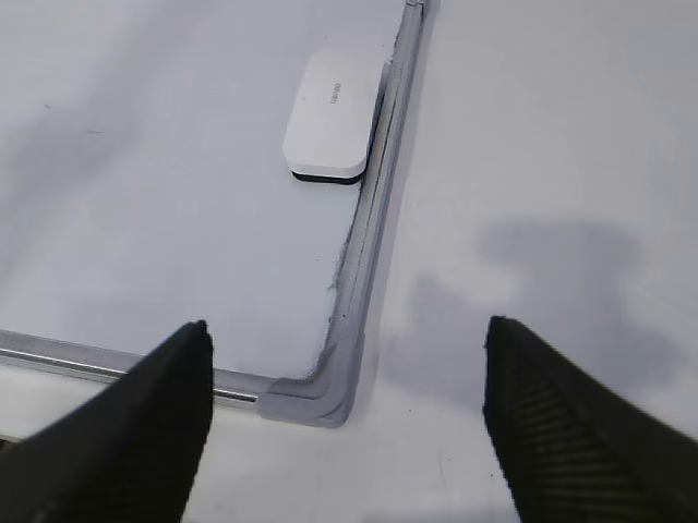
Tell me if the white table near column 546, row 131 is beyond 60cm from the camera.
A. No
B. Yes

A.

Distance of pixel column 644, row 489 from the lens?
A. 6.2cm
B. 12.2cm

A.

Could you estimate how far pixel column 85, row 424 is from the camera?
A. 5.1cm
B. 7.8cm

B.

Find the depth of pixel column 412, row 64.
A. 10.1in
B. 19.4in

B.

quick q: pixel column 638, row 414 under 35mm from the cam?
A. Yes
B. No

B.

